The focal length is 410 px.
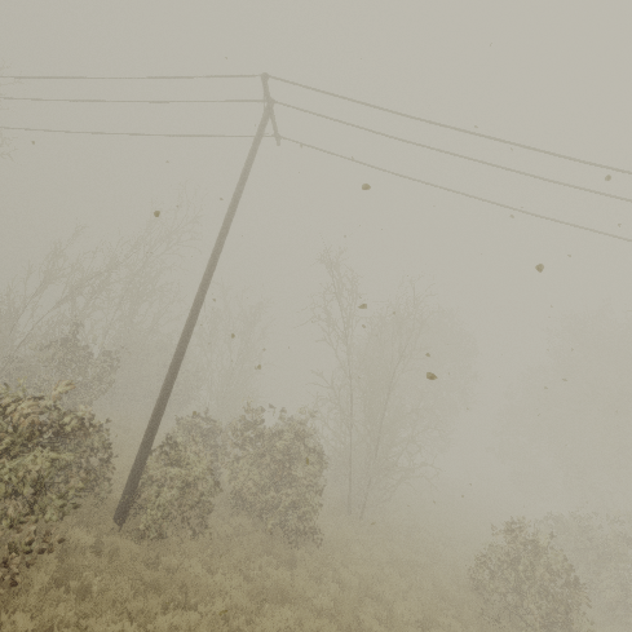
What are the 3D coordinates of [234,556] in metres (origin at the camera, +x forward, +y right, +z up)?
(9.91, -1.95, -5.57)

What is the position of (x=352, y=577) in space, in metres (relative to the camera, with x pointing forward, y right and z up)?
(11.24, 0.85, -6.67)

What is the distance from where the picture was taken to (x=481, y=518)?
27.2 m

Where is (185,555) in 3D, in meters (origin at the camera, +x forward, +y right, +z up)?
(9.43, -2.97, -5.33)

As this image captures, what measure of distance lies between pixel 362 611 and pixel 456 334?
30.5 m

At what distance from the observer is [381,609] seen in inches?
402

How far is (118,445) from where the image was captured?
16523 millimetres

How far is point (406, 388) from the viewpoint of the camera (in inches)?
1333

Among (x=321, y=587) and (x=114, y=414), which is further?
(x=114, y=414)

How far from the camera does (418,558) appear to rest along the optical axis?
48.2 ft

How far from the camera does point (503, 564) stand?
39.4ft

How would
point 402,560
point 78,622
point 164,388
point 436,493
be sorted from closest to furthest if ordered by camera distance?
point 78,622 < point 164,388 < point 402,560 < point 436,493

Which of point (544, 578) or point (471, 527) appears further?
point (471, 527)

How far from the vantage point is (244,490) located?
12.7 meters

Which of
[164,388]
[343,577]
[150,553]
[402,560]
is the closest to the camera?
[150,553]

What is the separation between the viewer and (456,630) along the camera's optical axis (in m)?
10.5

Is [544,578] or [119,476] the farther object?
[119,476]

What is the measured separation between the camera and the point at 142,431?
20230 mm

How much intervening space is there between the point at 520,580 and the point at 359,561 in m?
4.28

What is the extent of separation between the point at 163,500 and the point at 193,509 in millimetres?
1694

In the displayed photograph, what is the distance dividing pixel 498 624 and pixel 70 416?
458 inches

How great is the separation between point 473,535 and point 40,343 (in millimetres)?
21891
